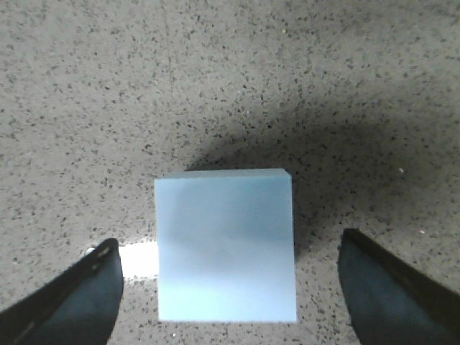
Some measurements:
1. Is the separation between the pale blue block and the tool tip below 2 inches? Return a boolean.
True
